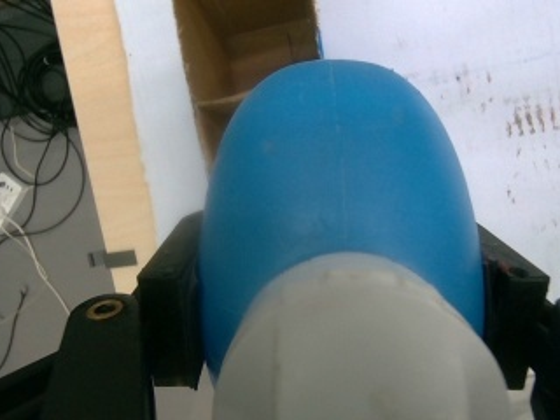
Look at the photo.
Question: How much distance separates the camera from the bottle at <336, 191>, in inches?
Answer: approximately 2.9 in

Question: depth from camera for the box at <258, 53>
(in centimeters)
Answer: approximately 42.1 cm

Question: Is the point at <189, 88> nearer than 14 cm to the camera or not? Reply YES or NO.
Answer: NO

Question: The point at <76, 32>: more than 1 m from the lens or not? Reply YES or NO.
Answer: NO

